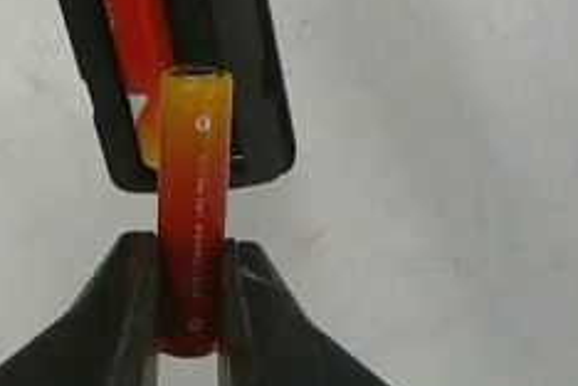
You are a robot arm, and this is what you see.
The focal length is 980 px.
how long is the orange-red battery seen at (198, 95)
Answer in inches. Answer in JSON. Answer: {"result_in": 1.7}
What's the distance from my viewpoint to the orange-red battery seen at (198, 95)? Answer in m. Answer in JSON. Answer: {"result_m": 0.135}
